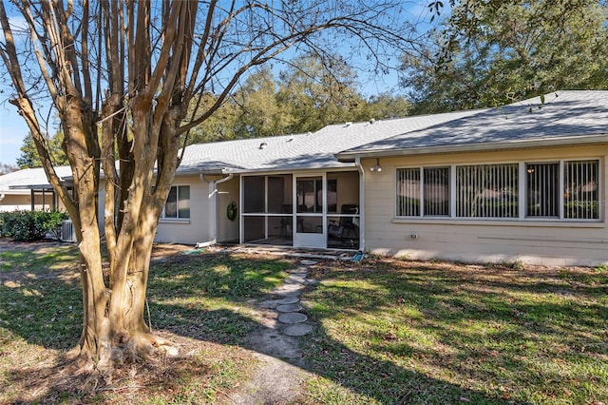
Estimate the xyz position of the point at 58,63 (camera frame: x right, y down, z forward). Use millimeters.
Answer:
(-2299, -1303, 3441)

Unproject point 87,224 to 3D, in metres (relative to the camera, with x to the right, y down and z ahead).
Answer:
(-2.07, 0.21, 3.52)

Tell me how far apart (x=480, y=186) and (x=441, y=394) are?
649 cm

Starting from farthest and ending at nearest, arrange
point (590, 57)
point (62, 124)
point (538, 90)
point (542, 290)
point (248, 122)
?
1. point (248, 122)
2. point (590, 57)
3. point (538, 90)
4. point (542, 290)
5. point (62, 124)

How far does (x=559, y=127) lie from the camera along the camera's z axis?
7.77 m

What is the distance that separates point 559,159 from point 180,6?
7.90 meters

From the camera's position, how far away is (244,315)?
206 inches

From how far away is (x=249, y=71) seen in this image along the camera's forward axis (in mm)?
5082

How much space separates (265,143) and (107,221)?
39.6 ft

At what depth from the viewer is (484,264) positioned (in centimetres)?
834

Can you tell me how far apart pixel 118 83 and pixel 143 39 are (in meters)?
0.51

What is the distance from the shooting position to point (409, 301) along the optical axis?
18.7 feet

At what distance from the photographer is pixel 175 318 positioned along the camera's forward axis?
16.7ft

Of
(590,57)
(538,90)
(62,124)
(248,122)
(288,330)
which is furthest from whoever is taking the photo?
(248,122)

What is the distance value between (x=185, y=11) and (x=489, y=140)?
687 centimetres

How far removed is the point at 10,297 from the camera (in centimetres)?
645

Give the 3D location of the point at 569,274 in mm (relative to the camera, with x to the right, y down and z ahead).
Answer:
(5178, 1399, 7168)

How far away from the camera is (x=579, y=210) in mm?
7707

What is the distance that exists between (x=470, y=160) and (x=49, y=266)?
34.8ft

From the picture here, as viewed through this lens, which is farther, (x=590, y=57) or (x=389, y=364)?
(x=590, y=57)

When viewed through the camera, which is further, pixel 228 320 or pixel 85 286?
pixel 228 320

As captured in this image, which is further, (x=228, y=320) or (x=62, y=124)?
(x=228, y=320)

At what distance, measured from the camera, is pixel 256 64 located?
15.3 ft
